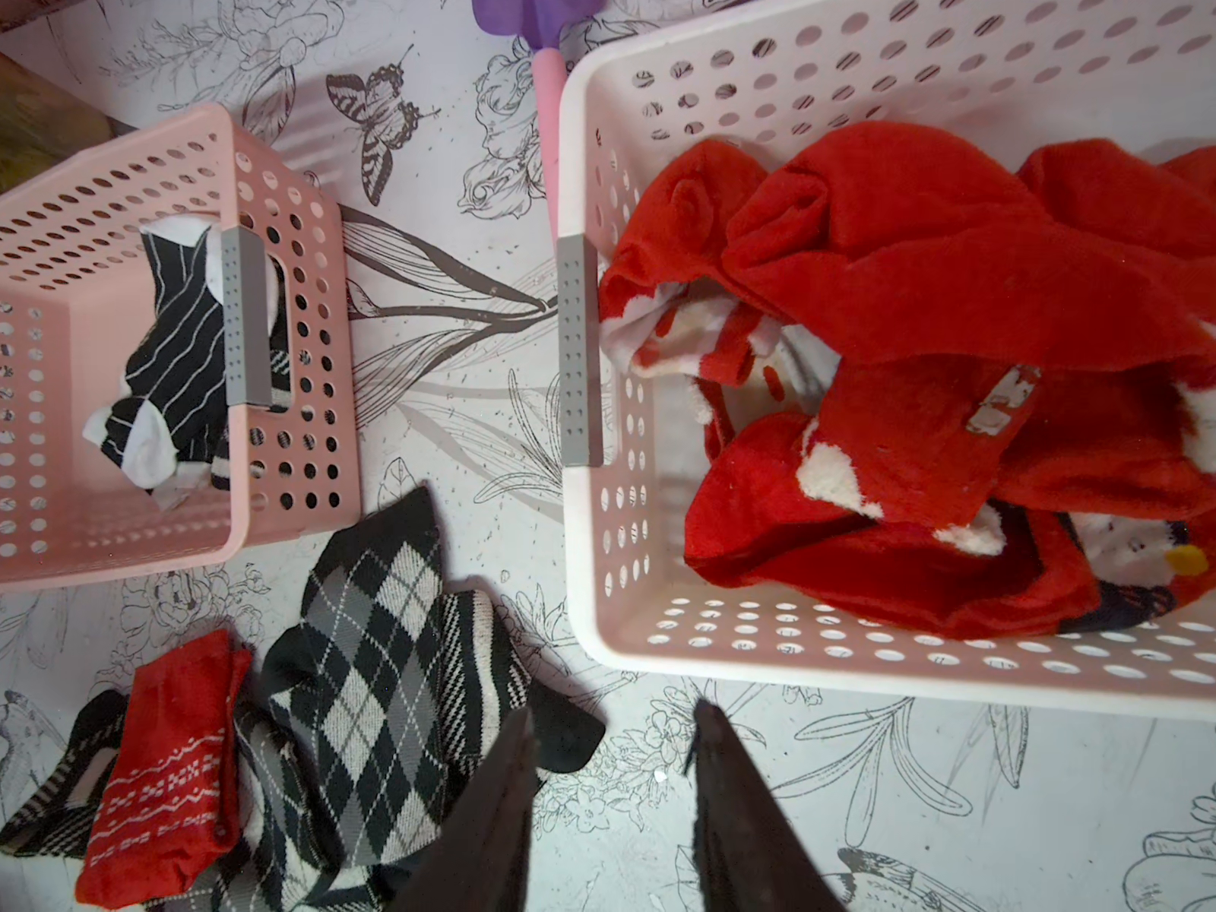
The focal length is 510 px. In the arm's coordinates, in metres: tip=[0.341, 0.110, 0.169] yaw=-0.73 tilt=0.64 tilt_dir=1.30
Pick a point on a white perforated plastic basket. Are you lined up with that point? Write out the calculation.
White perforated plastic basket: pixel (1170, 77)
Going straight down, the gripper lands at: (698, 621)
Gap right in the picture ≈ 0.177 m
Gap up in the picture ≈ 0.195 m
Picture right, in the arm's axes = (cos(yaw), sin(yaw)) = (cos(-0.73), sin(-0.73)) = (0.745, -0.667)
Picture up, in the arm's axes = (-sin(yaw), cos(yaw)) = (0.667, 0.745)
Move = gap right · picture right + gap up · picture up = 0.177 · (0.745, -0.667) + 0.195 · (0.667, 0.745) = (0.262, 0.027) m
Goal = tip + move = (0.341, 0.110) + (0.262, 0.027) = (0.603, 0.137) m
Length of the move = √(0.262² + 0.027²) = 0.263 m
Lined up (within 0.02 m)? 0.263 ≥ 0.02, so no
